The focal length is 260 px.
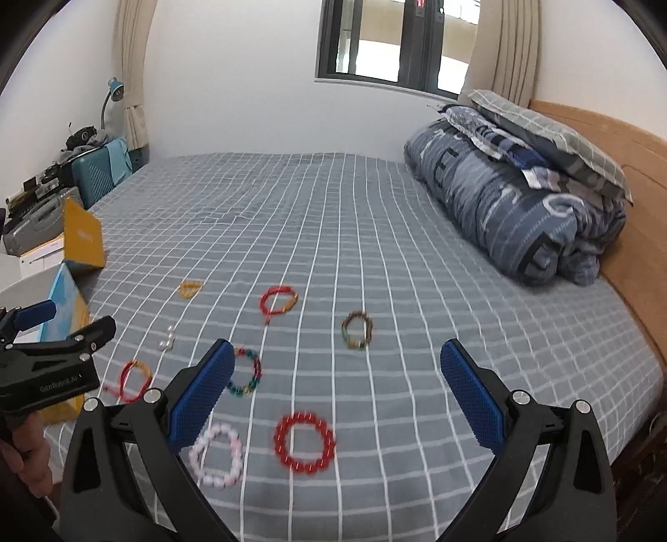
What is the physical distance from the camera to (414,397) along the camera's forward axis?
0.29 meters

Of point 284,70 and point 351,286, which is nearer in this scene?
point 351,286

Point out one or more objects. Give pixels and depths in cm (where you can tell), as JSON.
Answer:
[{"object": "rolled blue quilt", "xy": [513, 213], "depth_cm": 48.1}, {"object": "pillow", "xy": [555, 138]}, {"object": "red bead bracelet", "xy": [304, 442]}]

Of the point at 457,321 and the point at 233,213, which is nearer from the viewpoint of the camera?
the point at 457,321

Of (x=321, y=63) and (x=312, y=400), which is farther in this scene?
(x=321, y=63)

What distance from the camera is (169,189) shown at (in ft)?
2.77

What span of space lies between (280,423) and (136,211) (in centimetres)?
89.1

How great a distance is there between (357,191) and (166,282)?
2.330 ft

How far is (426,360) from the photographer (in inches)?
13.46

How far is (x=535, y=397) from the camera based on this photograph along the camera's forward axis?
0.27 metres

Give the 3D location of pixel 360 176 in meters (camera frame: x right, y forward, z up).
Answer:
(0.081, 0.994, 0.387)

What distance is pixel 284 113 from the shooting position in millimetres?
1021

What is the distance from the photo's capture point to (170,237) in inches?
22.66

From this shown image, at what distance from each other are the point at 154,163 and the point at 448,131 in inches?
56.51

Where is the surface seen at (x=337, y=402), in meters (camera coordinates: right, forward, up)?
(-0.004, 0.285, -0.159)

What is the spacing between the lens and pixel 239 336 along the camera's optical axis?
0.35 meters

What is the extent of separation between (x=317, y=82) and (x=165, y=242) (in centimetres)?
94.8

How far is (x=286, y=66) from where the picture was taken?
883 mm
